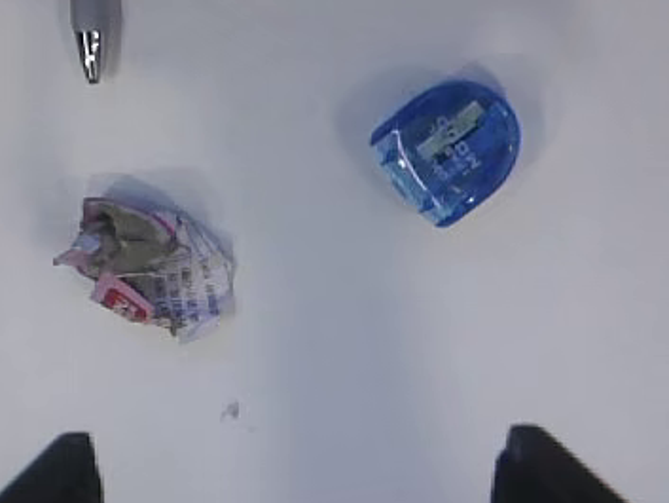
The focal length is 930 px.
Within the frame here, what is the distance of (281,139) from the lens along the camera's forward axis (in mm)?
295

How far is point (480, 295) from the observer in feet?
0.96

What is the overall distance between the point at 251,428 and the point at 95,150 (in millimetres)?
106

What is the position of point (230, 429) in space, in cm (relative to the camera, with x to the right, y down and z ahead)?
(-3.6, 6.1, 31.6)

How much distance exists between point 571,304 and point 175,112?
13.9 cm

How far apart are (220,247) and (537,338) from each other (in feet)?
0.35

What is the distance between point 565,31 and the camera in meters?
0.28

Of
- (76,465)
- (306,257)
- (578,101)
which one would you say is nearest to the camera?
(76,465)

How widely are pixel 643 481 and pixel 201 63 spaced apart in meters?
0.19

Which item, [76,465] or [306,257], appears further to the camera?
[306,257]

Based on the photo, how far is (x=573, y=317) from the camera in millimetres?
291

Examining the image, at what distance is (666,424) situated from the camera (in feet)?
0.96

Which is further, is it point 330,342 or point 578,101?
point 330,342

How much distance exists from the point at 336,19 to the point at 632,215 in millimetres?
107

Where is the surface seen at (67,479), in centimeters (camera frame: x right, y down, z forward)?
(-2.9, 2.5, 10.0)

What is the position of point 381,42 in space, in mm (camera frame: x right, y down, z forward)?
(14, -63, 285)

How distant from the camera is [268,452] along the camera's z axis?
0.32 m

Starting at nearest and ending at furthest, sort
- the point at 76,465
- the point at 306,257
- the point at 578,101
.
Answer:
1. the point at 76,465
2. the point at 578,101
3. the point at 306,257

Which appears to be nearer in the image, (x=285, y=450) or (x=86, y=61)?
(x=86, y=61)

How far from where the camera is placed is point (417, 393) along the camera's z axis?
303mm

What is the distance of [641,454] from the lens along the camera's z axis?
0.969 ft

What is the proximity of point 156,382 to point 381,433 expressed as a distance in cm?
7.9

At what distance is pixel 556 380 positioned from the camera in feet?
0.97
